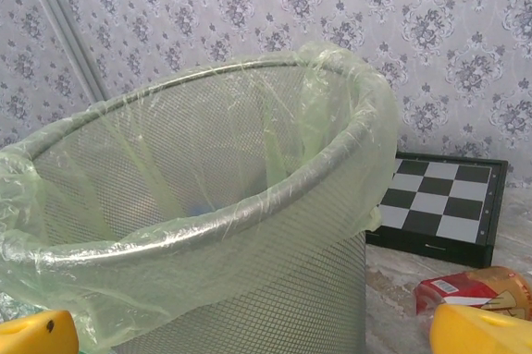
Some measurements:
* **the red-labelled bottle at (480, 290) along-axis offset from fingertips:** 0.190m
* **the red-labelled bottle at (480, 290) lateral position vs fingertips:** Right by 0.214m
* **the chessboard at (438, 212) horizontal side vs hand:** Right
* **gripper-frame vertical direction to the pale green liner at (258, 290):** Down
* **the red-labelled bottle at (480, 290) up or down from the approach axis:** Down
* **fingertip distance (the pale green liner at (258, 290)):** 0.094m
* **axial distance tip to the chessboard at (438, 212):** 0.333m
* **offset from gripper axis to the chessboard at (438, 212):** Right by 0.241m, then down by 0.151m
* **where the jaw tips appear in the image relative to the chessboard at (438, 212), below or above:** Below
